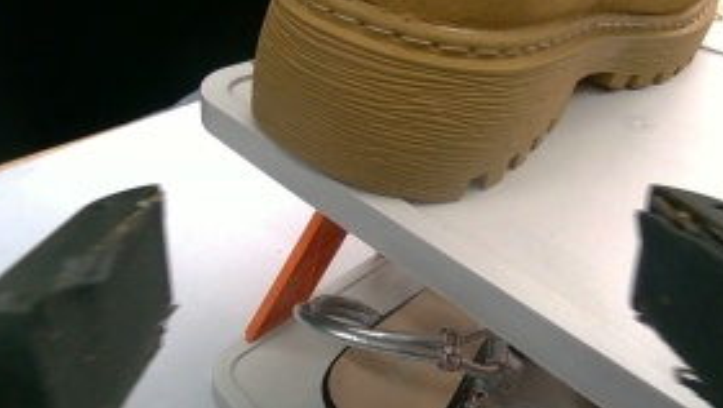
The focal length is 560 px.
1. For this image, determine the depth of the shelf at <582, 220>. Report lengths in centimetres. Return JSON.
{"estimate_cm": 15.7}
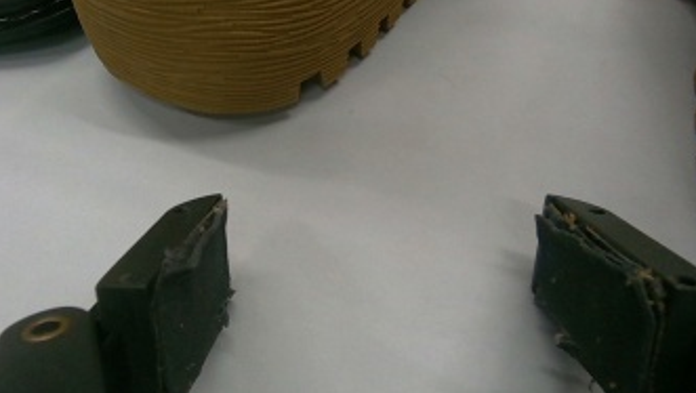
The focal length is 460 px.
2. For this image, determine the depth of the boot sole at <242, 19>. Report lengths in centimetres. Return JSON.
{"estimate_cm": 10.7}
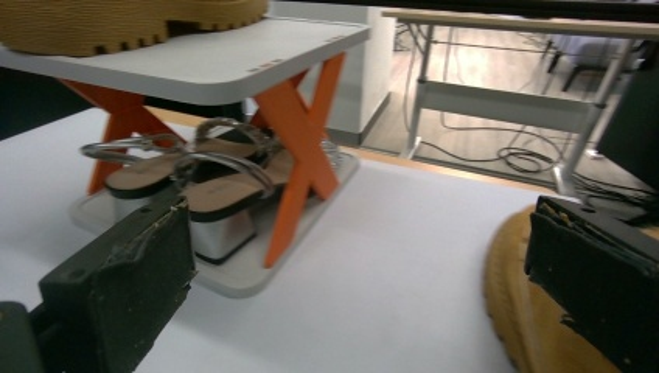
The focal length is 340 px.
3. For this image, determine the depth of the strappy sandals at <207, 182>. Report lengths in centimetres. Return JSON.
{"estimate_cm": 30.5}
